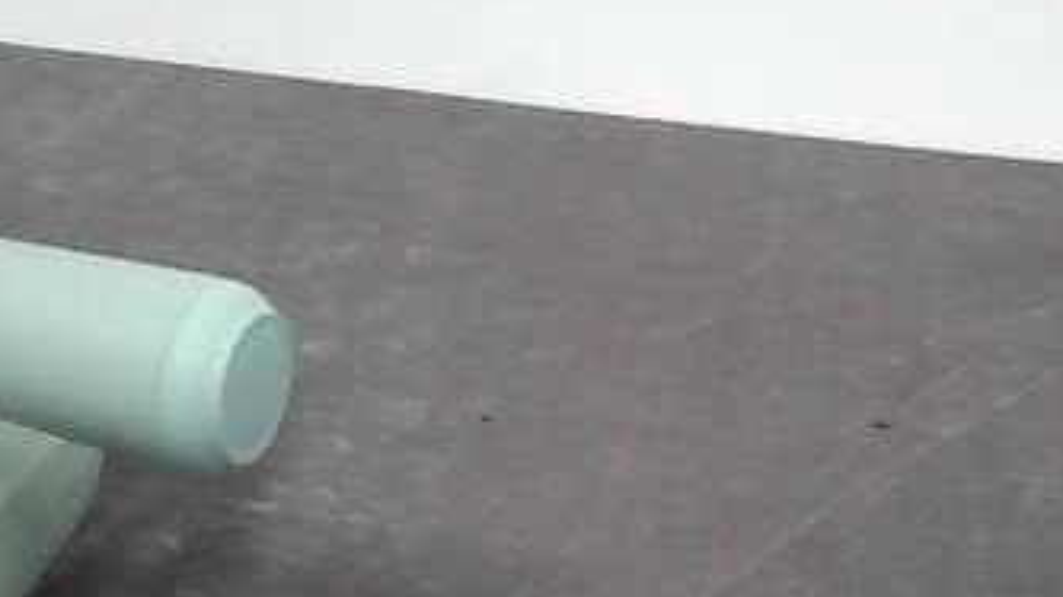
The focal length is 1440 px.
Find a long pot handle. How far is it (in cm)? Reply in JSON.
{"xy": [148, 359], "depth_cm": 21.7}
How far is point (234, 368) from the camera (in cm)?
22.2
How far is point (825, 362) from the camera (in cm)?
50.0
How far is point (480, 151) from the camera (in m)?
0.658
